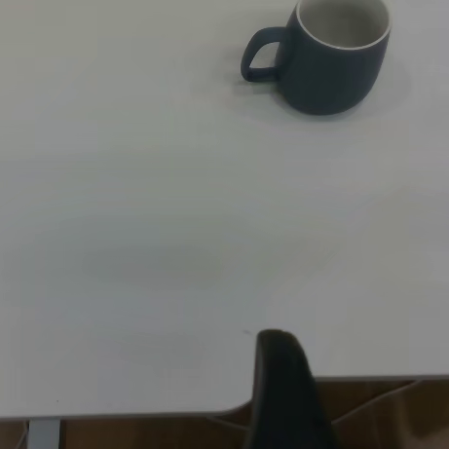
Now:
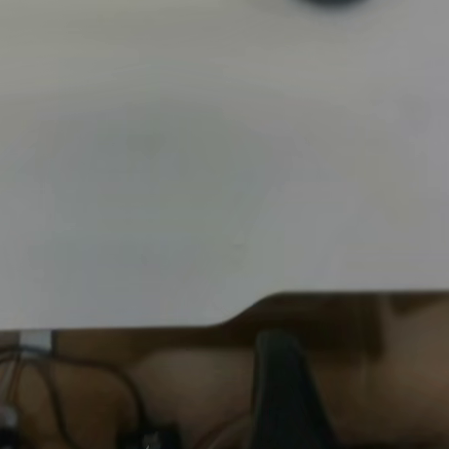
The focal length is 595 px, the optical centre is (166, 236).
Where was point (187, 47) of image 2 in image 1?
[193, 150]
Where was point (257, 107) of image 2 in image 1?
[259, 200]
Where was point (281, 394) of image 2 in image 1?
on the gripper
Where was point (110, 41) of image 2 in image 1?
[124, 146]
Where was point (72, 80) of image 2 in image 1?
[90, 180]
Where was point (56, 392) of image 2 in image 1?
out of view
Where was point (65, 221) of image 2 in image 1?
[81, 306]
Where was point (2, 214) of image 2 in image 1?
[22, 300]
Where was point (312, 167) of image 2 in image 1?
[312, 253]
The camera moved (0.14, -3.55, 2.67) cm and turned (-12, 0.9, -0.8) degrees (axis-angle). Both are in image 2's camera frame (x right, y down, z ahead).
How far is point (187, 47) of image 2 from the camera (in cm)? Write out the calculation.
Same point in image 1: (193, 150)
Lens distortion: small
Without the rotation = (193, 150) rotated by (12, -0.9, 0.8) degrees = (187, 17)
Parallax in y = 17 − 47 = -30 px
Pixels from centre = 17 − 236 = -219 px
Depth = (focal length × move down − pixels from centre × move ahead) / parallax = (595 × (-3.55) − (-219) × 2.67) / (-30) = (-2112.25 − (-584.73)) / (-30) = -1527.52 / (-30) = 50.9 cm
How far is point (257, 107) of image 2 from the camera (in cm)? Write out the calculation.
Same point in image 1: (259, 200)
Lens distortion: small
Without the rotation = (259, 200) rotated by (12, -0.9, 0.8) degrees = (254, 73)
Parallax in y = 73 − 107 = -34 px
Pixels from centre = 73 − 236 = -163 px
Depth = (focal length × move down − pixels from centre × move ahead) / parallax = (595 × (-3.55) − (-163) × 2.67) / (-34) = (-2112.25 − (-435.21)) / (-34) = -1677.04 / (-34) = 49.3 cm
